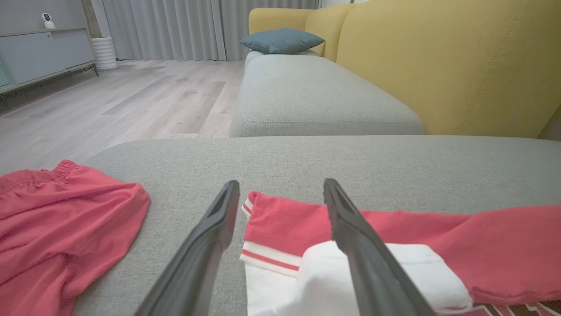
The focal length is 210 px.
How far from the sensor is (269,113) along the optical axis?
57.6cm

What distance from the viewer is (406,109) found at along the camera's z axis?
646mm

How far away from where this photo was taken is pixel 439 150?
0.357 metres

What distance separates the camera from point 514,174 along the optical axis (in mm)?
295

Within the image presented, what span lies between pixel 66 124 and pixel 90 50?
153.1 cm

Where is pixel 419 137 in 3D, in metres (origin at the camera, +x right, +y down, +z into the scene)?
(0.271, -0.058, 0.412)

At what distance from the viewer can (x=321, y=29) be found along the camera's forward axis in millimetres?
1741

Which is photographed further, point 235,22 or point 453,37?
point 235,22

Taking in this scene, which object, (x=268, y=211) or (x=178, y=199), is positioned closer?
(x=268, y=211)

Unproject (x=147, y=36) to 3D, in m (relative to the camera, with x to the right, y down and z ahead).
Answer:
(-1.999, -1.961, 3.116)

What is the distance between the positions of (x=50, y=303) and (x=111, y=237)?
6.0 cm

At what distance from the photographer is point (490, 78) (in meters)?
0.487

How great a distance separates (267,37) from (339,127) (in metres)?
1.308

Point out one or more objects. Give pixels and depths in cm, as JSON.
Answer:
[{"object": "yellow backrest", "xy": [451, 62], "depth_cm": 56.0}, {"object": "blue pillow", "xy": [280, 40], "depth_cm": 148.1}, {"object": "grey sofa seat", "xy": [315, 101], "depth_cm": 61.9}]

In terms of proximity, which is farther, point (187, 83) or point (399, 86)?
point (187, 83)

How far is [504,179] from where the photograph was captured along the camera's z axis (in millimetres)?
282

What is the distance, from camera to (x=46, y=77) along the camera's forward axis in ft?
5.647

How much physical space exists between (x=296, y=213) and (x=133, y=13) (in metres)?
4.130
